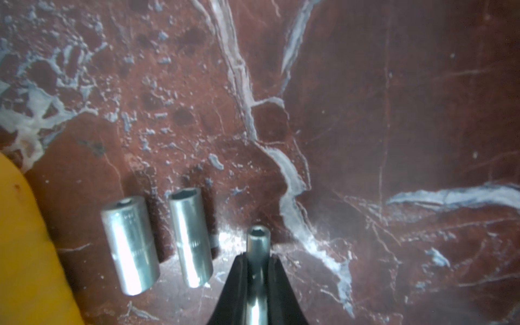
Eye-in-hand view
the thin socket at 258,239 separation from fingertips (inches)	0.7
